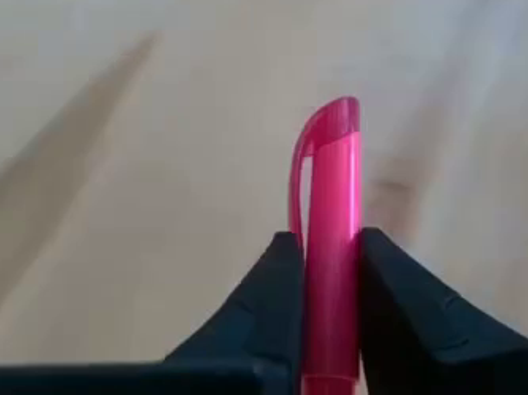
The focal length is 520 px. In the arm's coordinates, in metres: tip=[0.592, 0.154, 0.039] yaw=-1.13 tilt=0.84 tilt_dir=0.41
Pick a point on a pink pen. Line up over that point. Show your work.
Pink pen: pixel (325, 172)
Going straight down, the gripper lands at: (326, 252)
Error right in the picture ~ -0.001 m
Error up in the picture ~ 0.013 m
Picture right, in the arm's axes = (cos(yaw), sin(yaw)) = (cos(-1.13), sin(-1.13)) = (0.427, -0.904)
Picture up, in the arm's axes = (-sin(yaw), cos(yaw)) = (0.904, 0.427)
Move = error right * picture right + error up * picture up = -0.001 * (0.427, -0.904) + 0.013 * (0.904, 0.427) = (0.011, 0.006) m
New position = tip + move = (0.592, 0.154) + (0.011, 0.006) = (0.603, 0.160) m
Distance to move = sqrt(0.011**2 + 0.006**2) = 0.013 m
Already lined up (within 0.02 m)? 0.013 < 0.02, so yes
